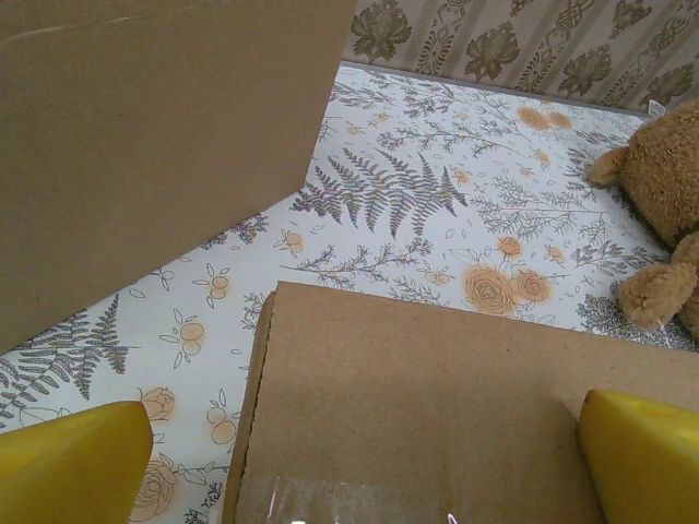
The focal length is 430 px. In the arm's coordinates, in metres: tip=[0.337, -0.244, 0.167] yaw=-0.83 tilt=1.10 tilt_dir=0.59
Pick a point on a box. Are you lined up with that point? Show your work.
Box: at (391, 409)
Spot straight below the gripper: (361, 418)
Offset right in the picture: about 0.003 m
Offset up in the picture: about -0.001 m
Picture right, in the arm's axes = (cos(yaw), sin(yaw)) = (cos(-0.83), sin(-0.83)) = (0.675, -0.738)
Picture up, in the arm's axes = (-sin(yaw), cos(yaw)) = (0.738, 0.675)
Move = offset right * picture right + offset up * picture up = 0.003 * (0.675, -0.738) + (-0.001) * (0.738, 0.675) = (0.001, -0.003) m
Target = tip + move = (0.337, -0.244) + (0.001, -0.003) = (0.338, -0.247) m
Length of the move = sqrt(0.001^2 + (-0.003)^2) = 0.003 m
Lined up (within 0.02 m)? 0.003 < 0.02, so yes
